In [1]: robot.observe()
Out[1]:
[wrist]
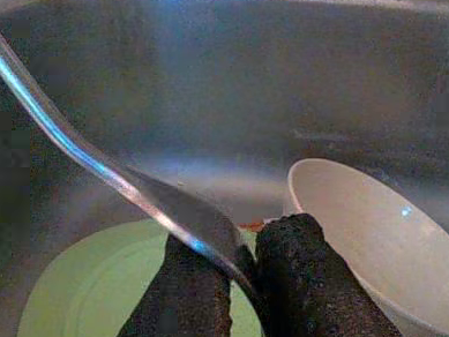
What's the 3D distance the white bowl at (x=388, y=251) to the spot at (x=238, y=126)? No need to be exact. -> roughly 16 cm
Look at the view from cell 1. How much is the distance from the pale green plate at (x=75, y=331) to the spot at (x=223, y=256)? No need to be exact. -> roughly 25 cm
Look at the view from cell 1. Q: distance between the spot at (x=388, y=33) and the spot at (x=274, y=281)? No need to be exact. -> roughly 31 cm
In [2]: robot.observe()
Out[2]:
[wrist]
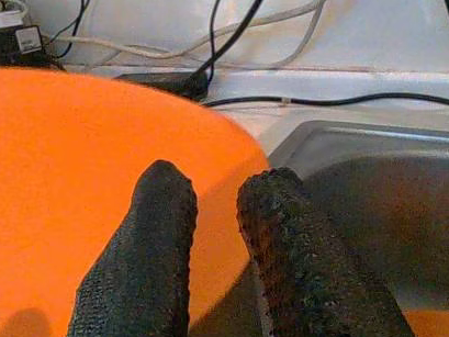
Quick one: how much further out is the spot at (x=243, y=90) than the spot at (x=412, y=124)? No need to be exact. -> roughly 10 cm
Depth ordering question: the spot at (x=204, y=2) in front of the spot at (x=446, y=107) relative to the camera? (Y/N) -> N
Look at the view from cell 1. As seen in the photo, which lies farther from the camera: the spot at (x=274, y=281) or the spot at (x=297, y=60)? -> the spot at (x=297, y=60)
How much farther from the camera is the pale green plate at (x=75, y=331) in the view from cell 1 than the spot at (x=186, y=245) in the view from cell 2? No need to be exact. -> 21 cm
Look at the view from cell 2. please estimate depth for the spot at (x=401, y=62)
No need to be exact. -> roughly 46 cm
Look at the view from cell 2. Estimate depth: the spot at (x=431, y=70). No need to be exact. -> roughly 45 cm
